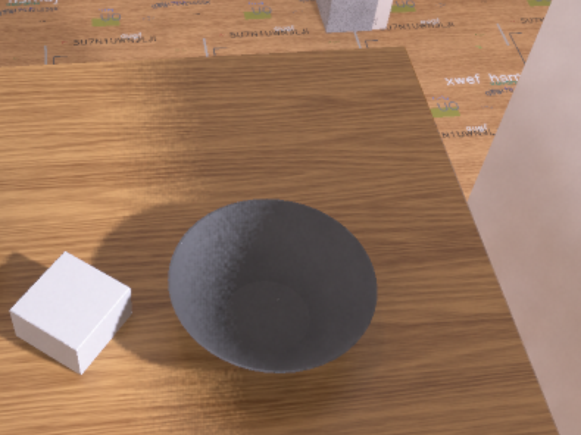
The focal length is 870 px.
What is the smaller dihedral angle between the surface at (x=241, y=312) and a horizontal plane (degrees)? 0 deg.
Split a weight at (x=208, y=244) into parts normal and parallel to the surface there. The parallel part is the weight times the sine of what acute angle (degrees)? 52 deg.
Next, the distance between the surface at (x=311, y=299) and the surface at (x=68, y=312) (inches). 5.4 inches.
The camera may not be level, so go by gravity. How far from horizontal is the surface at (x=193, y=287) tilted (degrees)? 50 deg.
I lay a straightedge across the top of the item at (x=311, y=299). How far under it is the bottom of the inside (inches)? 1.4 inches.
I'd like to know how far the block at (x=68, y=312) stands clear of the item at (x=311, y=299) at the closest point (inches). 0.9 inches.
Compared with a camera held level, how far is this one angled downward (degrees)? 51 deg.
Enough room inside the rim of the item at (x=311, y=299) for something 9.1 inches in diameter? No.
